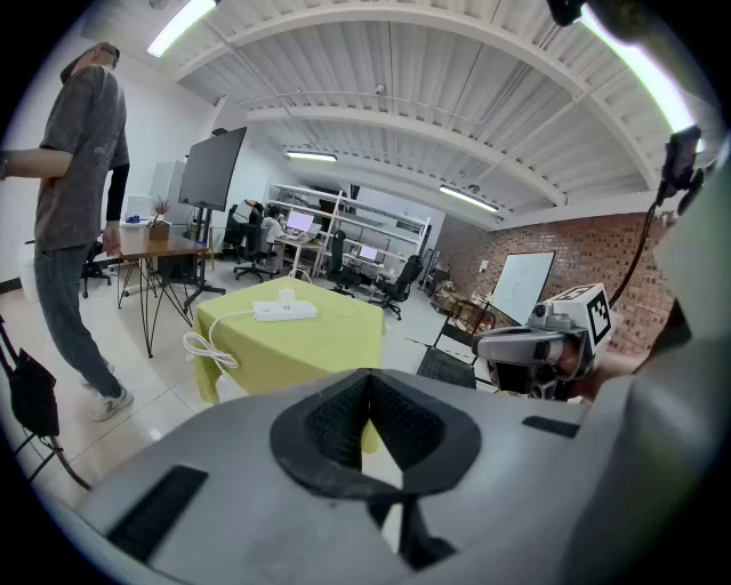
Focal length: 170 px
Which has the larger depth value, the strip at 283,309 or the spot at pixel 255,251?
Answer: spot at pixel 255,251
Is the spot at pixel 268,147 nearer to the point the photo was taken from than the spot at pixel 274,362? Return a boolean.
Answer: false
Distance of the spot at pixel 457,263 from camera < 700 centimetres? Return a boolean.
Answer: true
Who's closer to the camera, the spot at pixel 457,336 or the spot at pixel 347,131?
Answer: spot at pixel 457,336
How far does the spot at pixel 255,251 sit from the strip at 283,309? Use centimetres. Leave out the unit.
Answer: 224
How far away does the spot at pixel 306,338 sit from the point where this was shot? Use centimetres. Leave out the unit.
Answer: 49
